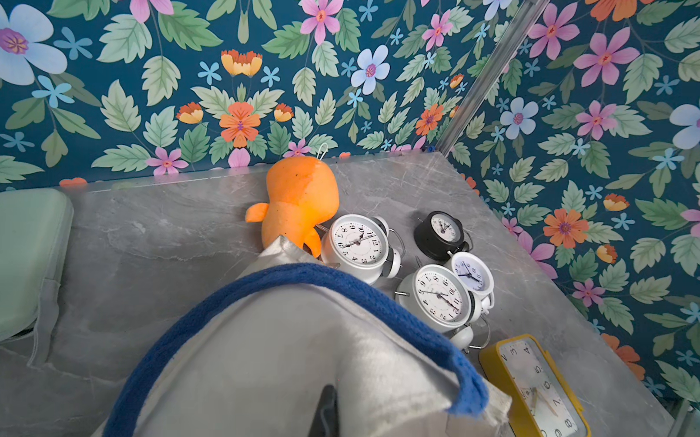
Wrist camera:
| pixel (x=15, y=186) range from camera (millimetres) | 412 |
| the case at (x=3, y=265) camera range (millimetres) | 305 |
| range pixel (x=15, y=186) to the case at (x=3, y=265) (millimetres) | 176 |
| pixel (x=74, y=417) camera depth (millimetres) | 278 |
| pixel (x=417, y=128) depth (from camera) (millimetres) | 769 |
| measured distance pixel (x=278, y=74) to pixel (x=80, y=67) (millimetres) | 253 |
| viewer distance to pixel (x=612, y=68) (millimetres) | 548 |
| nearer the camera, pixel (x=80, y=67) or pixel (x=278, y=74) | pixel (x=80, y=67) |
